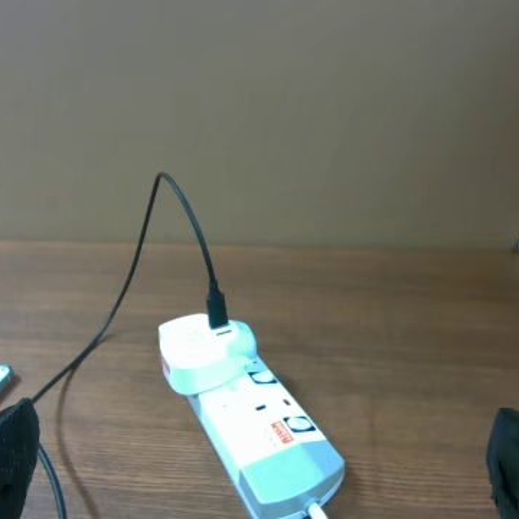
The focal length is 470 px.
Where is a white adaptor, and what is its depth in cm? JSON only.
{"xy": [283, 460], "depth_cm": 28.5}
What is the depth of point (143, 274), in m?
0.562
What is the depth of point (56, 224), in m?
0.651
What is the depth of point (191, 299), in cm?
51.2
